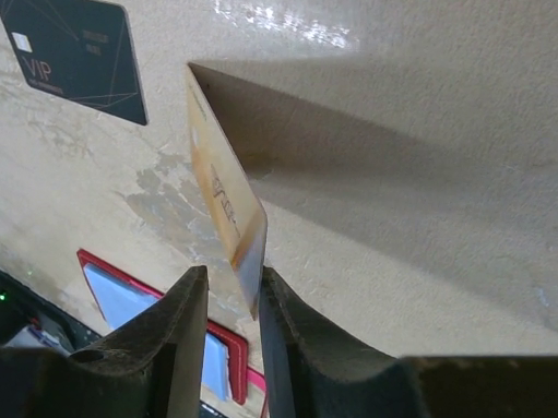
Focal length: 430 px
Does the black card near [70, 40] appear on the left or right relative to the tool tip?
That's left.
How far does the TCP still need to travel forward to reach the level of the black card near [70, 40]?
4.0 inches forward.
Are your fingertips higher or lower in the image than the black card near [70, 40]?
The fingertips are lower in the image.
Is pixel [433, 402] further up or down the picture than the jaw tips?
In the picture, pixel [433, 402] appears further down.
